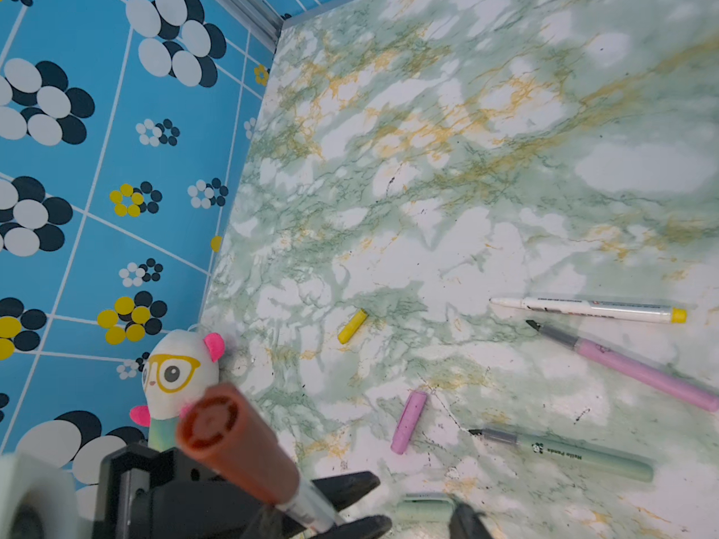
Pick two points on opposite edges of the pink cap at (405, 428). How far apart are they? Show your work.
Physical span: about 5.7 cm
Opposite edges: (396, 452), (420, 391)
Apparent span = sqrt((420 - 396)^2 + (452 - 391)^2) = 66 px
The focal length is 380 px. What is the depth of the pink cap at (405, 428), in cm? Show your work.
Depth = focal length * physical span / apparent span = 380 * 5.7 / 66 = 32.8 cm
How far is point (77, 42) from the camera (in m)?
0.493
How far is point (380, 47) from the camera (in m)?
0.482
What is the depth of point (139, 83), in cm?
55.3
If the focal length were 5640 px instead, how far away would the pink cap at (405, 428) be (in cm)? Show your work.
Depth = focal length * physical span / apparent span = 5640 * 5.7 / 66 = 487.1 cm
